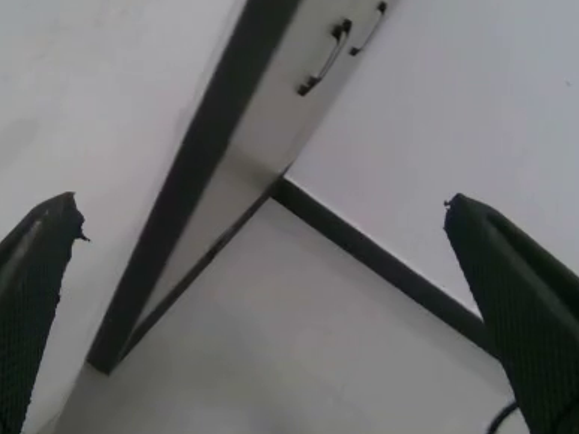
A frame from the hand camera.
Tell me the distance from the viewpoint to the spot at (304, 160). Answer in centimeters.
Roughly 126.0 cm.
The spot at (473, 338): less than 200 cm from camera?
Yep
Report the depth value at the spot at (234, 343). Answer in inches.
I'd estimate 39.1 in.
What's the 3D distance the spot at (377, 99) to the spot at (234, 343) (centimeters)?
62.2 cm or so.
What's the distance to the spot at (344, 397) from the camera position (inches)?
The spot at (344, 397) sits about 41.6 in away.
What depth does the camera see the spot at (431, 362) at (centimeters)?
Approximately 126.5 cm.
